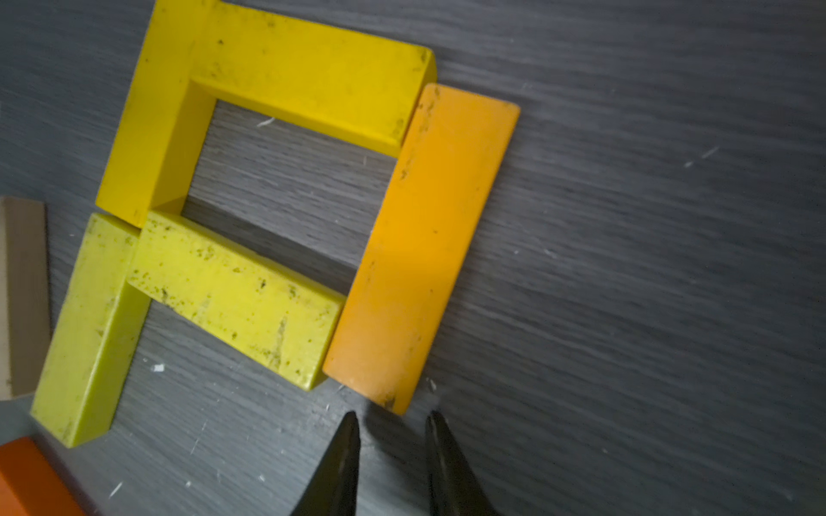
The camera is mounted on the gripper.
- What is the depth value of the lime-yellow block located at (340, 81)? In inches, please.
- 4in, roughly.
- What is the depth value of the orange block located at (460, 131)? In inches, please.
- 3in, roughly.
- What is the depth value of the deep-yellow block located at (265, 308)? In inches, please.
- 4in, roughly.
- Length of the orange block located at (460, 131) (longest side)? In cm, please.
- I make the orange block located at (460, 131) about 9cm.
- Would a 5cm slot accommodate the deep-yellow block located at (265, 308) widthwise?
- Yes.
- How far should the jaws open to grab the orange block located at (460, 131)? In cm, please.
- 3cm
